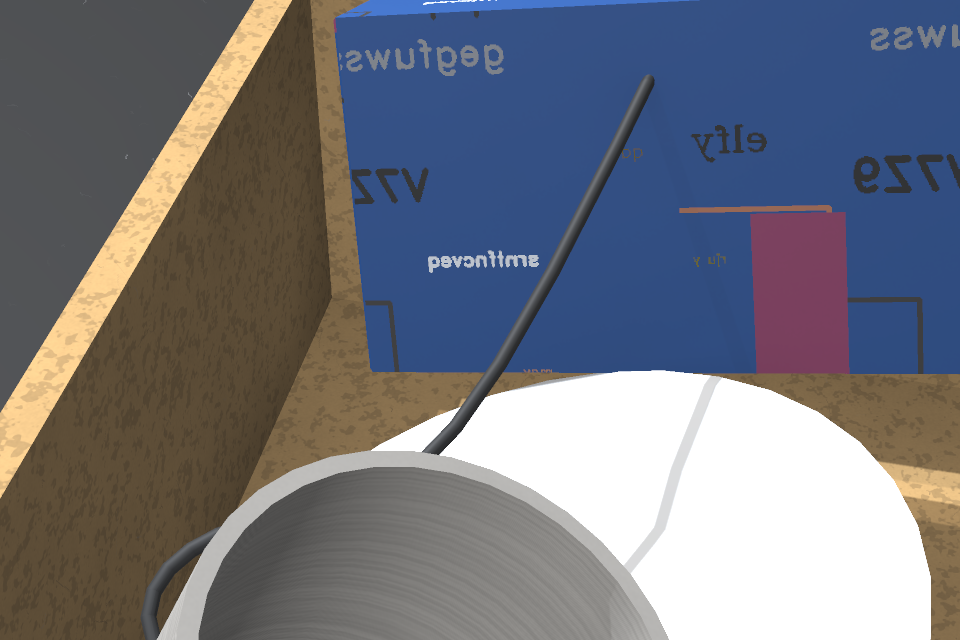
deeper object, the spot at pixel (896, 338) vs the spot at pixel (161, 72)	The spot at pixel (161, 72).
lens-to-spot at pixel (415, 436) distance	45.7 centimetres.
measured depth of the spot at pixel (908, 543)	37.4 centimetres.
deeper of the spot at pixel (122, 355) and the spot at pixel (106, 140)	The spot at pixel (106, 140).
